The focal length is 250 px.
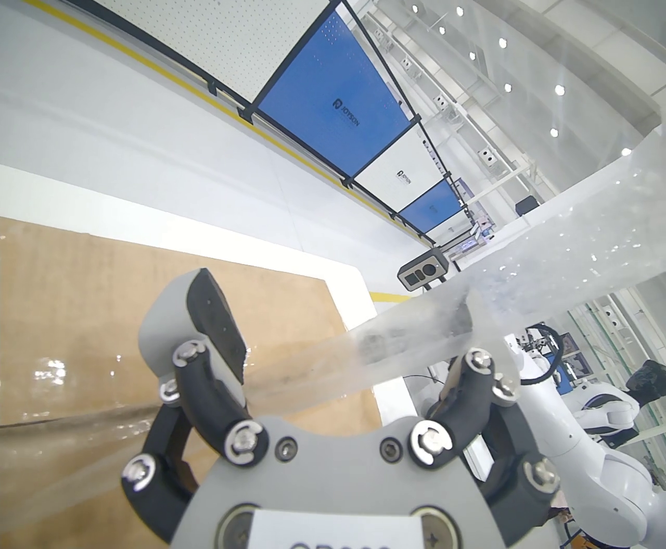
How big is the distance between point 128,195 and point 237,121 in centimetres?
135.7

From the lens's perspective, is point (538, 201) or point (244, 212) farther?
point (538, 201)

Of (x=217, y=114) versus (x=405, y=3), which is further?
(x=405, y=3)

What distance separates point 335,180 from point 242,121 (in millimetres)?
1300

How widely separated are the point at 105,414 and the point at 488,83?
734.6 centimetres

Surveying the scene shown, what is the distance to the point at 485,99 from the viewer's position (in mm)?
5220

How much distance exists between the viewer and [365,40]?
6.293 ft

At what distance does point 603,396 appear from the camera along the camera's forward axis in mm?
1230

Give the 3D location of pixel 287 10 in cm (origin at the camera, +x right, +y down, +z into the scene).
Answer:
(-35.2, -180.0, 156.7)

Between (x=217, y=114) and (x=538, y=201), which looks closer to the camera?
(x=217, y=114)

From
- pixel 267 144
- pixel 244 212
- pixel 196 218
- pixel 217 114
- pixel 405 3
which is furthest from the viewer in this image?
pixel 405 3

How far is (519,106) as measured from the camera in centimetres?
498.7

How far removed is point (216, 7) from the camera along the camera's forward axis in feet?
4.709

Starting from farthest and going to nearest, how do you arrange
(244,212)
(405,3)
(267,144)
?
(405,3)
(267,144)
(244,212)

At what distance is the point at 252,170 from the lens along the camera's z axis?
1809 mm

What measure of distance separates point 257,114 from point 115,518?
2596 millimetres

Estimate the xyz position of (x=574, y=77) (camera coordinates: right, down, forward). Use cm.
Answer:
(471.9, -397.3, 439.7)

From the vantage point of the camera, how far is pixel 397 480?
0.054 m

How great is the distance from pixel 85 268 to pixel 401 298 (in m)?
2.792

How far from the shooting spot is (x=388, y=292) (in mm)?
2620

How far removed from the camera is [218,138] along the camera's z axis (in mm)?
1698

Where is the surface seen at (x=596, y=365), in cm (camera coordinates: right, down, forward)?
(541.7, 191.4, 481.0)

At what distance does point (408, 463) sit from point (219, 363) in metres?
0.064
